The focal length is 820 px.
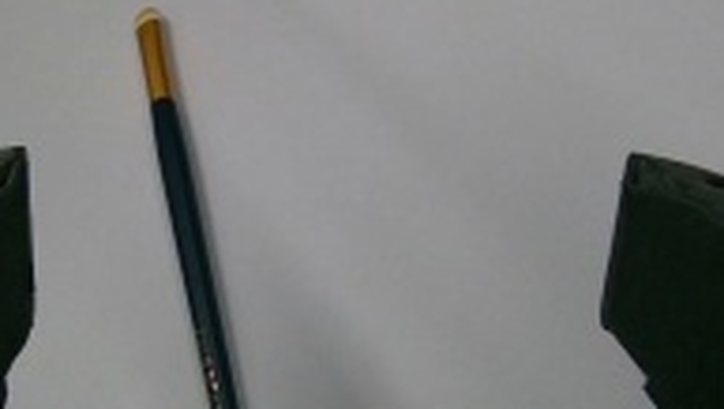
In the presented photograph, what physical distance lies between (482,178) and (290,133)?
51 millimetres

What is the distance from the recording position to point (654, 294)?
0.318 feet

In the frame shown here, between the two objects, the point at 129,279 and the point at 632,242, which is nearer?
the point at 632,242

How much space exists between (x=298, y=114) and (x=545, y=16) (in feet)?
0.24

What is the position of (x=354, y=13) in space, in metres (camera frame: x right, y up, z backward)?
(-0.003, 0.056, -0.238)

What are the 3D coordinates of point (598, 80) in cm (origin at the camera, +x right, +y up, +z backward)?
(5.8, 3.2, -21.4)

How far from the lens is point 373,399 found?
17.2 cm

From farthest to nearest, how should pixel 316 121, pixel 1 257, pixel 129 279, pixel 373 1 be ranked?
pixel 373 1 > pixel 316 121 > pixel 129 279 > pixel 1 257

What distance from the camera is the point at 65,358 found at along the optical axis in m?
0.18

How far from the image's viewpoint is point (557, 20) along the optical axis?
0.746ft

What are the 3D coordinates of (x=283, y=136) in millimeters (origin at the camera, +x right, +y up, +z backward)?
(-21, 18, -214)

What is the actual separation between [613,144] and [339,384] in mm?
86

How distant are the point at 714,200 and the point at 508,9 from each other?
15.3 cm

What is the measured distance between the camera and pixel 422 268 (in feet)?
0.62

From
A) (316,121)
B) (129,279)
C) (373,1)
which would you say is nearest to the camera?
(129,279)

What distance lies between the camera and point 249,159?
0.693 ft

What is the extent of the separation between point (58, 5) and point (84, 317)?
0.399 feet

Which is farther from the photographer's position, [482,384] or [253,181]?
[253,181]

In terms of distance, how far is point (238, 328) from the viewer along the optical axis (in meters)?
0.18

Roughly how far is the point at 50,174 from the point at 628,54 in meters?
0.16

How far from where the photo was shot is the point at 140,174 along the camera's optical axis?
8.36 inches

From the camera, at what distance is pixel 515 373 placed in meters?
0.17
